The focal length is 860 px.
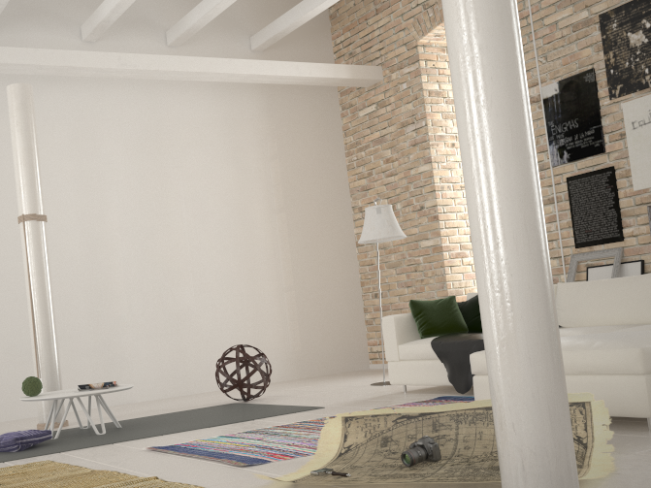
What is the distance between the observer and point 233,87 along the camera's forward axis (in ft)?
34.9

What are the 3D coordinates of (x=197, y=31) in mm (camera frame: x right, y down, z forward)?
(-1456, -2415, 9854)

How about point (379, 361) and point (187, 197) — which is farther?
point (379, 361)

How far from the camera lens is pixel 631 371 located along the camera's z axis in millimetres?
4435

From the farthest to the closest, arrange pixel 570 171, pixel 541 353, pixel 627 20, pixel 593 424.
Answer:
pixel 570 171
pixel 627 20
pixel 593 424
pixel 541 353

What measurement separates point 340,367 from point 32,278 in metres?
4.69

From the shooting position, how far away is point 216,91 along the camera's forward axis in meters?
10.5

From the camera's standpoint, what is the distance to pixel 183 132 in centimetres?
1015

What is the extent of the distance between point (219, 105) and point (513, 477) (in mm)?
8178

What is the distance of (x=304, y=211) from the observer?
10981 millimetres

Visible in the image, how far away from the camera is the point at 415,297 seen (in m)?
10.5

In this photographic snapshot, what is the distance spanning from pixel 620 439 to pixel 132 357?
20.4 feet

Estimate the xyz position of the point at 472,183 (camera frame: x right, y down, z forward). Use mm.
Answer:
(482, -197, 2998)

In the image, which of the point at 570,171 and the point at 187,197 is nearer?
the point at 570,171

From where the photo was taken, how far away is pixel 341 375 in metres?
10.4

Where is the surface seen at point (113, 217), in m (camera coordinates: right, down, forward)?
(-2.37, -0.30, 9.49)

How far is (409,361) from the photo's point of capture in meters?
7.39

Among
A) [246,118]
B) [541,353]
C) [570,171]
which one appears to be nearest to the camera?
[541,353]

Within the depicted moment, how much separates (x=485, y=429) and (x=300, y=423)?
2.01 meters

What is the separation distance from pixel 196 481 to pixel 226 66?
20.7ft

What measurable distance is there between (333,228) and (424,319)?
385 centimetres

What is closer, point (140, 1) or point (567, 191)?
point (567, 191)

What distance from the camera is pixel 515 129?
2.96 meters
